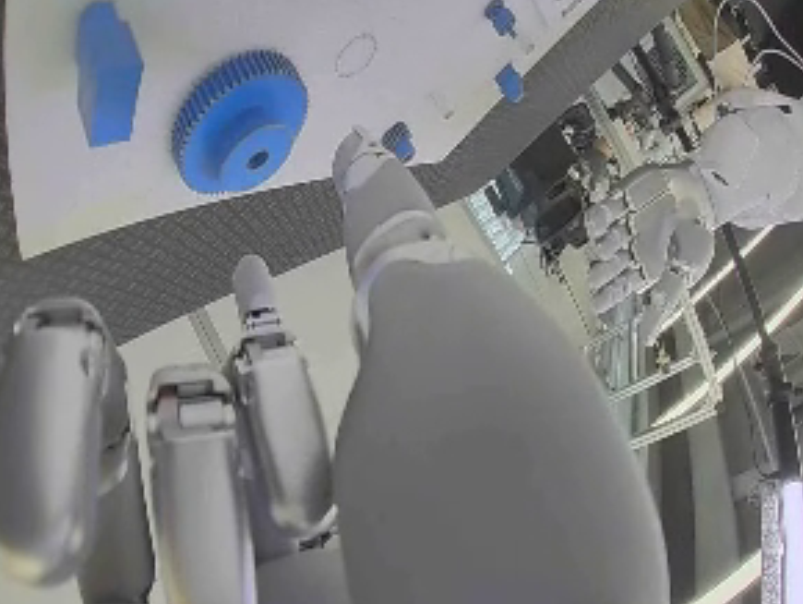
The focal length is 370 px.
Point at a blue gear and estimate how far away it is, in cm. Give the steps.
Pixel: (247, 114)
Edge pixels: (185, 178), (295, 69)
Apparent size = √((295 - 185)² + (178 - 69)²) = 155 px
Real size ≈ 5.7 cm
Depth = focal length · real size / apparent size = 370 · 5.7 / 155 = 13.6 cm
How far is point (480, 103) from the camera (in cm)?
33.5
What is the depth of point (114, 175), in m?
0.128
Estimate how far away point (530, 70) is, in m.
0.339
